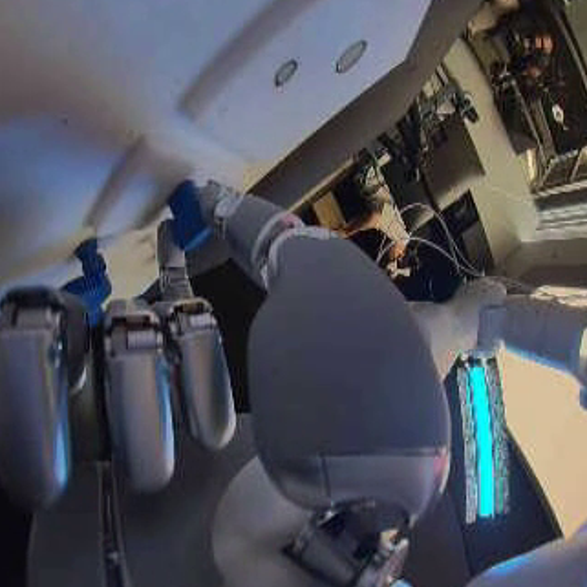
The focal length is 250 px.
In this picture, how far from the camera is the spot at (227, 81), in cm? Its depth is about 8 centimetres.
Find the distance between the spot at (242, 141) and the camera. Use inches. Estimated at 5 inches.
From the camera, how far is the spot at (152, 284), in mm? 284 millimetres.
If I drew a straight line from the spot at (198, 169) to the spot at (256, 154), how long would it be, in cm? That's roughly 6 centimetres.
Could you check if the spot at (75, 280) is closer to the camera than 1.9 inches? No.
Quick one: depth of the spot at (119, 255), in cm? Around 15 centimetres.
